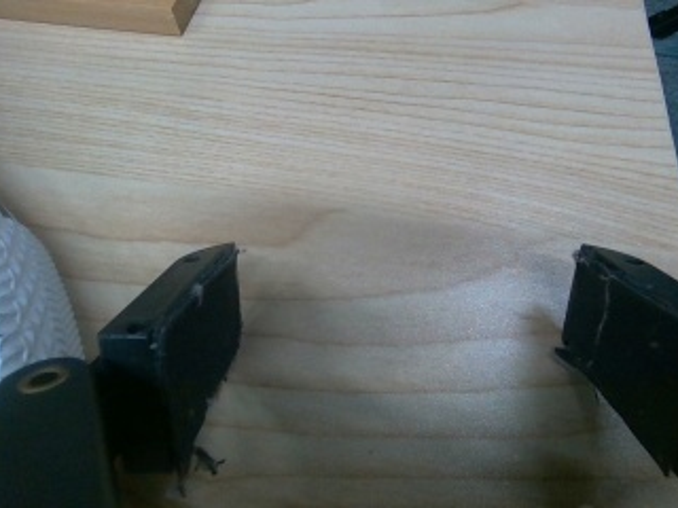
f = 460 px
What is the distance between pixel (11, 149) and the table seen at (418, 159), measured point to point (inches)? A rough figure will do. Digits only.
5
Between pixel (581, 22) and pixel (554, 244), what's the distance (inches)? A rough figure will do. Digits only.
4
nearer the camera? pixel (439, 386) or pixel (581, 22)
pixel (439, 386)
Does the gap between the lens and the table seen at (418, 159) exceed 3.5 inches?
Yep.
